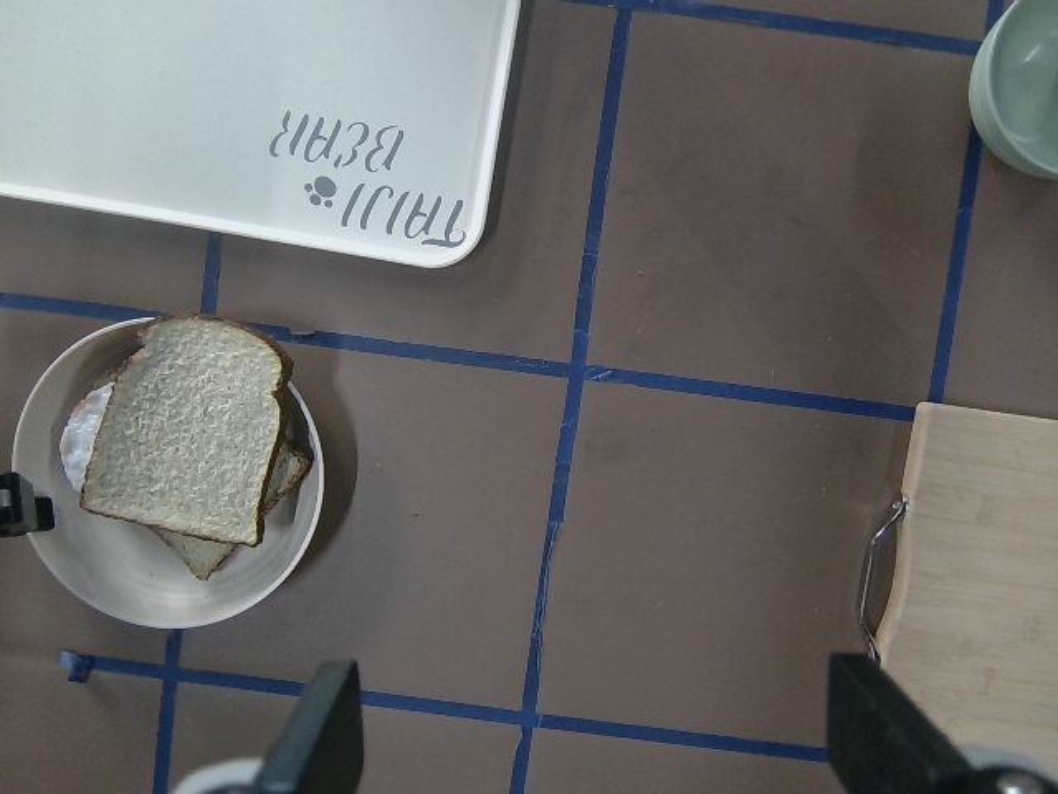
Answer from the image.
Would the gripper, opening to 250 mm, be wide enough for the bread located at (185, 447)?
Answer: yes
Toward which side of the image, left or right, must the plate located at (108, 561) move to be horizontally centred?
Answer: right
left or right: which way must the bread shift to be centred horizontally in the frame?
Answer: right
